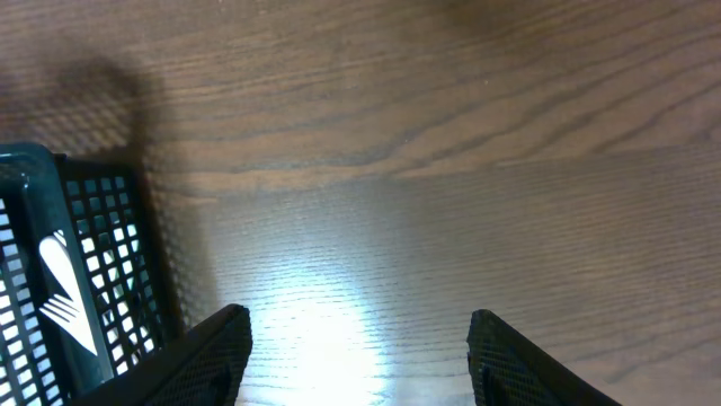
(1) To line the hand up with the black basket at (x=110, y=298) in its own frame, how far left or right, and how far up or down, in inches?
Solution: left: 6.4 / down: 3.4
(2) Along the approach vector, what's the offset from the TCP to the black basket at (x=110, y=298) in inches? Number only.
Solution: 4.7
